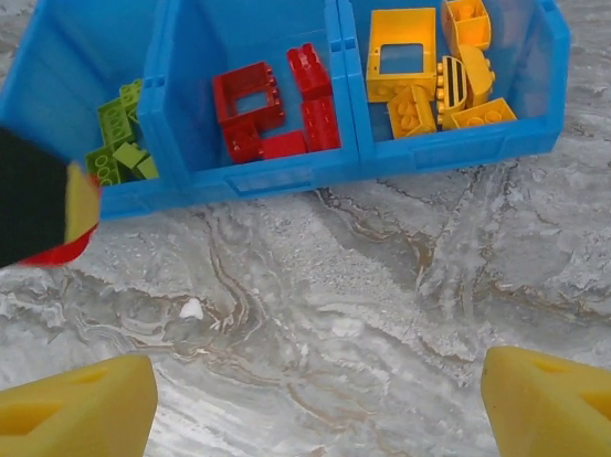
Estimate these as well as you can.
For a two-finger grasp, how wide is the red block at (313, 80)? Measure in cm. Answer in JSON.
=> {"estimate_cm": 3.0}
